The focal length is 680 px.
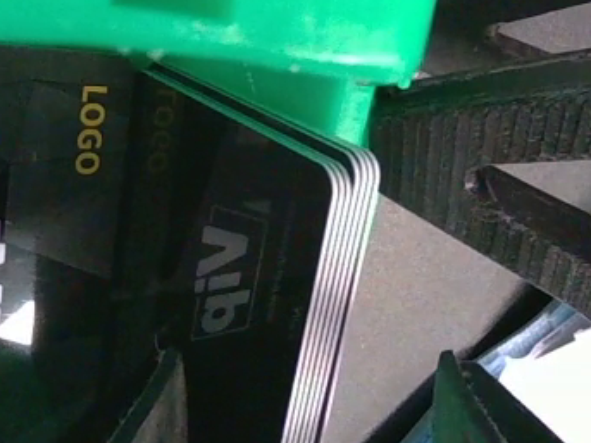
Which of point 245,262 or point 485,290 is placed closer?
point 245,262

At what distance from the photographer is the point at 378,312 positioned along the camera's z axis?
171 mm

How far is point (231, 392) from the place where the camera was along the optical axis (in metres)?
0.093

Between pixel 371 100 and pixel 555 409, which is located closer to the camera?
pixel 371 100

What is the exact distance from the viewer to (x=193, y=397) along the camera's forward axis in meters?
0.099

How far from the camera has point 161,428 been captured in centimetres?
8.1

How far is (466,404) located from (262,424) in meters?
0.026

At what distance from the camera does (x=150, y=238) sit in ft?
0.339

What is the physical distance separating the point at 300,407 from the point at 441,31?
7.4 cm

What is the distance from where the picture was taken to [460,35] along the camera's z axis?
12.3 cm

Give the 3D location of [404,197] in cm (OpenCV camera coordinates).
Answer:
(1.6, -0.4, 10.0)

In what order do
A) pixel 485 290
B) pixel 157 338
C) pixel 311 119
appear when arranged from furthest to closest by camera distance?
pixel 485 290
pixel 157 338
pixel 311 119

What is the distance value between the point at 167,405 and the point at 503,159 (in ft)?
0.172

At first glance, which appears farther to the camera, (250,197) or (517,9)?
(517,9)

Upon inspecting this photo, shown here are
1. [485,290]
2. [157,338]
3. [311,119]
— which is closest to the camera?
[311,119]

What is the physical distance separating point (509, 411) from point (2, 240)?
0.253ft

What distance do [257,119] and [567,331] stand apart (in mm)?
144

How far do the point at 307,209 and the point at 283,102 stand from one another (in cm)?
1.6

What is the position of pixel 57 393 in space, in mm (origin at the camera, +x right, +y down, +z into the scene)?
(-41, 29, 119)

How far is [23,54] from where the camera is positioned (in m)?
0.096

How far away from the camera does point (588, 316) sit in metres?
0.097

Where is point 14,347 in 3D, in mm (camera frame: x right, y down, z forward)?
(-46, 20, 113)

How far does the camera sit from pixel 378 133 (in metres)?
0.094
